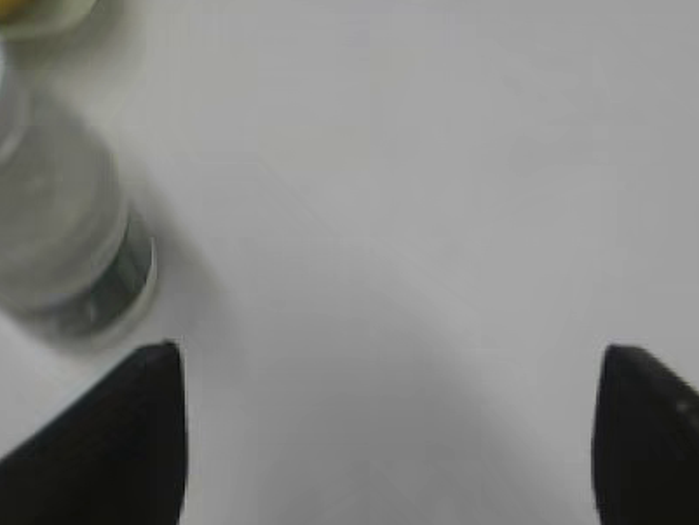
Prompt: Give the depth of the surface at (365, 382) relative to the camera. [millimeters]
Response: 351 millimeters or so.

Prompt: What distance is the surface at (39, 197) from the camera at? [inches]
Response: Depth: 8.7 inches.

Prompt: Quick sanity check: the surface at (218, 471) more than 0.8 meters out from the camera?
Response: no

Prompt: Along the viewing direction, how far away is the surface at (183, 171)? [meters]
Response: About 0.372 meters from the camera.

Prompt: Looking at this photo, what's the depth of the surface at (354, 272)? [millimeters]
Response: I'd estimate 363 millimeters.

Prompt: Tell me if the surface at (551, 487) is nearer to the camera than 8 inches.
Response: no

